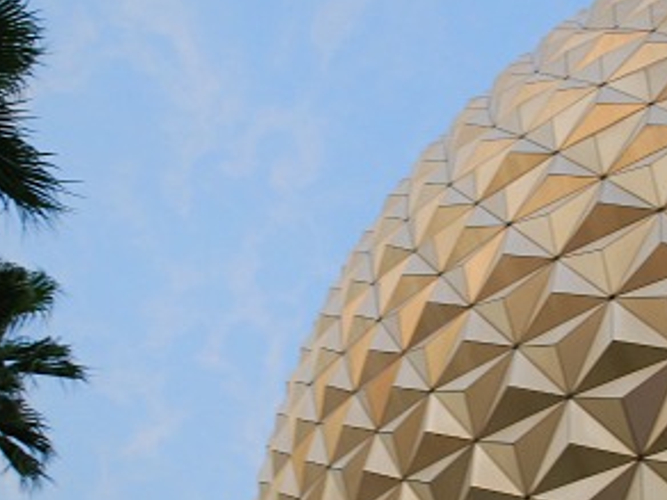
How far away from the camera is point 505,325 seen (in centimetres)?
1074

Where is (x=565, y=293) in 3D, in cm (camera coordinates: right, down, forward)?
(269, 50, 1028)

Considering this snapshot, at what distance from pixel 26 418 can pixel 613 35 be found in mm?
10892

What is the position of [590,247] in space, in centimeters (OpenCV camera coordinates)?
(304, -3, 1050)

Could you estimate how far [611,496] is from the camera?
8830 millimetres

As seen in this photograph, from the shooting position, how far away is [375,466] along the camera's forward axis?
11.4m

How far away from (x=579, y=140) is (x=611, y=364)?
146 inches

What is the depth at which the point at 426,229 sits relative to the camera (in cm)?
1334

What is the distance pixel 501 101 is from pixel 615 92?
307 centimetres

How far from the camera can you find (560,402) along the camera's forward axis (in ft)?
31.8

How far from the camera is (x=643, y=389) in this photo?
912 centimetres

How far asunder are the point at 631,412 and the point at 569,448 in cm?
75

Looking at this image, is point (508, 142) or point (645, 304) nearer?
point (645, 304)

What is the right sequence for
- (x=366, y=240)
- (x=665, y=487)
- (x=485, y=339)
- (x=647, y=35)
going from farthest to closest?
(x=366, y=240)
(x=647, y=35)
(x=485, y=339)
(x=665, y=487)

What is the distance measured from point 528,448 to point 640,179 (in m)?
3.53

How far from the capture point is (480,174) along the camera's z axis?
1316 centimetres

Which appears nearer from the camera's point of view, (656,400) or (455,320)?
(656,400)

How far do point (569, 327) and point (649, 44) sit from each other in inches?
198

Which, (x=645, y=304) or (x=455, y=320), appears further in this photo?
(x=455, y=320)

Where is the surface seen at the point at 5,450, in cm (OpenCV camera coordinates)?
(-518, 321, 1460)

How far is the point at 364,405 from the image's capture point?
12345 mm

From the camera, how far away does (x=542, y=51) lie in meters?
15.8

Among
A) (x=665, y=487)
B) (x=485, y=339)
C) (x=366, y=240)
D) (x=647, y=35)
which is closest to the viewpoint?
(x=665, y=487)
